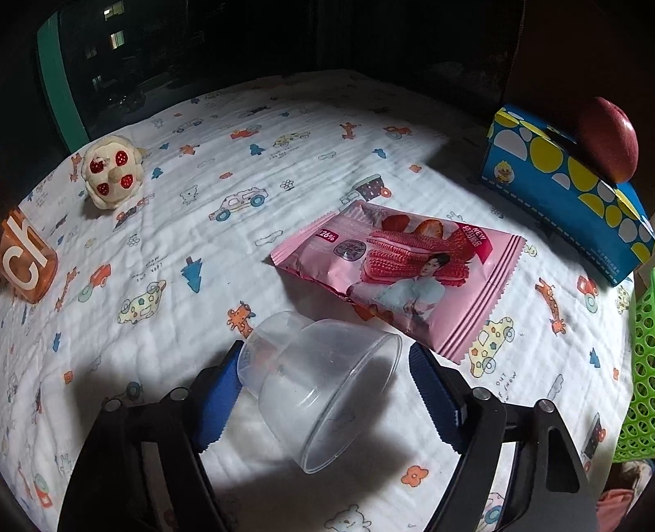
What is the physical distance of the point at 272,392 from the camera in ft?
0.258

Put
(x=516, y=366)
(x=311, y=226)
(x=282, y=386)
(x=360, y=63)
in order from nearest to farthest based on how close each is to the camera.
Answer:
(x=282, y=386) < (x=516, y=366) < (x=311, y=226) < (x=360, y=63)

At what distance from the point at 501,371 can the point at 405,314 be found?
3.57 inches

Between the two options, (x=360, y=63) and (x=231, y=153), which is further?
(x=360, y=63)

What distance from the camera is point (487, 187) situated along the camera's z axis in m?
0.222

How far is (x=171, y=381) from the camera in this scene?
11.6 cm

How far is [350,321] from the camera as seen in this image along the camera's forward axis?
14.2 centimetres

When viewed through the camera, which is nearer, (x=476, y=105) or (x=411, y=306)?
(x=411, y=306)

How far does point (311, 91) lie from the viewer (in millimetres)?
403

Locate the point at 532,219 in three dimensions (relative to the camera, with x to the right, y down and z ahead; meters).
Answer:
(0.210, -0.051, 0.194)

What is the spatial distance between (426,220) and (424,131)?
243 millimetres

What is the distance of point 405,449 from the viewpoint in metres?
0.098

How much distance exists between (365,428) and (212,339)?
10.0 centimetres

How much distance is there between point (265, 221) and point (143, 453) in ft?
0.611

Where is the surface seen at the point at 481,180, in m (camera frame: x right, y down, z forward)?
(0.165, -0.094, 0.225)

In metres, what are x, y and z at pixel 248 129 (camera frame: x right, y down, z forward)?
(-0.108, -0.189, 0.299)

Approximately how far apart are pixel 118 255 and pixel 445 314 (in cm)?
25.2

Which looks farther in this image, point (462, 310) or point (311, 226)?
point (311, 226)

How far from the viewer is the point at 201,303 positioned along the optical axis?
0.485 ft

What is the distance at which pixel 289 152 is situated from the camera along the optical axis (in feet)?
0.829

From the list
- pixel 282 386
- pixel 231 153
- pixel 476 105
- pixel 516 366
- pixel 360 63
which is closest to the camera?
pixel 282 386

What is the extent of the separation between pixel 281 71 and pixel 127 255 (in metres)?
0.541

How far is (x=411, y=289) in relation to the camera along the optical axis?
103 mm
